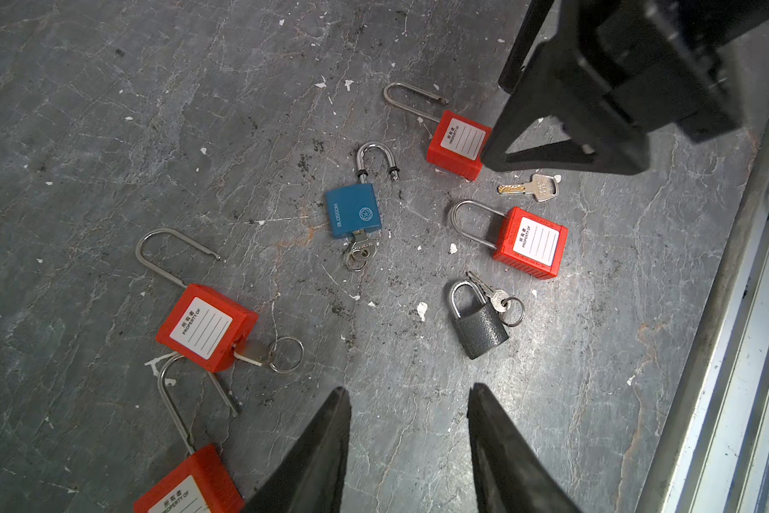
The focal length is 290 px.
1. If a robot used the key located at (542, 186)'s position as its estimate of where the blue padlock located at (354, 214) is, which way would that estimate be off in the image, right or left?
right
2. Fill the blank with left or right so the sentence is correct for the camera view: 'The gripper is not to the ___ of the key located at (542, 186).'
right
3. Packing a shelf left to right in the order shown in the photo, does the blue padlock located at (354, 214) go in after or before the red padlock located at (528, 248)?
before
4. If a waterline drawn on the image rose steadily from its bottom edge, which of the dark grey padlock located at (482, 334) or the key located at (542, 186) would it reach first?
the dark grey padlock
